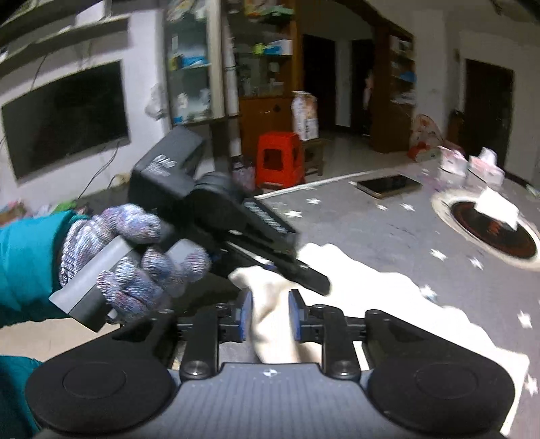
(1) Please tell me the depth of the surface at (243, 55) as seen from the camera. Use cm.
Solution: 183 cm
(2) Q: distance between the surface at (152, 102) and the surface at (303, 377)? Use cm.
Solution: 204 cm
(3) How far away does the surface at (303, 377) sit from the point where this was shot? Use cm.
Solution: 5 cm
